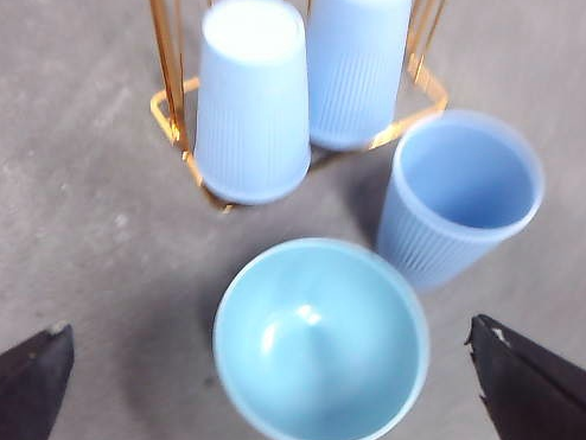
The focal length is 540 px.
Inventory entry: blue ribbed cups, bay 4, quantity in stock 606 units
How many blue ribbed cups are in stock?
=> 606 units
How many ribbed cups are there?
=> There are three ribbed cups.
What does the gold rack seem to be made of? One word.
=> Metal
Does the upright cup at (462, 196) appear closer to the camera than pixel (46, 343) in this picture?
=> no
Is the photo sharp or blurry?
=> Somewhat blurry
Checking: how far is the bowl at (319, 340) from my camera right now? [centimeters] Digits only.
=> 35.7
